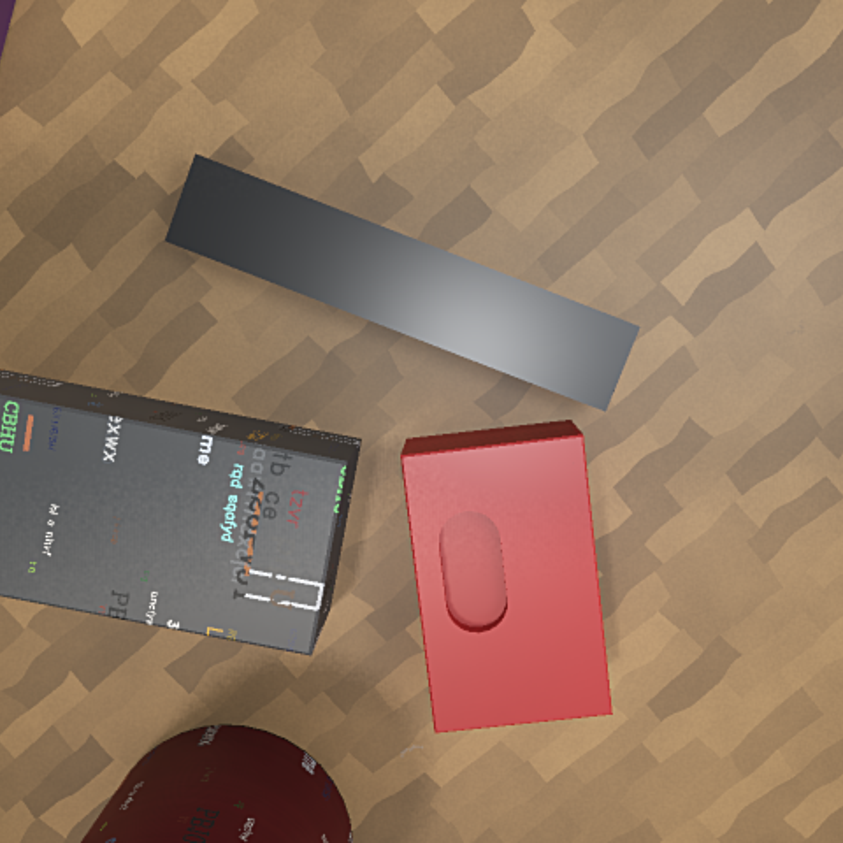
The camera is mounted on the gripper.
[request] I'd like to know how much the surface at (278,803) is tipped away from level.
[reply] 90 deg.
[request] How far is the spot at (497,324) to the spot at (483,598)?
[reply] 6.6 cm.
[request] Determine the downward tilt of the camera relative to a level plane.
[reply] 83 deg.
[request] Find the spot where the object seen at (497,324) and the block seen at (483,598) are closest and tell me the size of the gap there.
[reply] 0.6 cm.
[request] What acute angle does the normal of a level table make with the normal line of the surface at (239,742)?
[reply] 90 deg.
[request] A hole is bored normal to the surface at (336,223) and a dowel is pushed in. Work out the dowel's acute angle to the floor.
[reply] 90 deg.
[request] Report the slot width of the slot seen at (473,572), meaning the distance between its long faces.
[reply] 1.5 cm.
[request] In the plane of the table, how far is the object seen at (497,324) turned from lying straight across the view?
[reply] 21 deg.
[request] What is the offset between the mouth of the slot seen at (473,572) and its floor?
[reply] 0.5 cm.
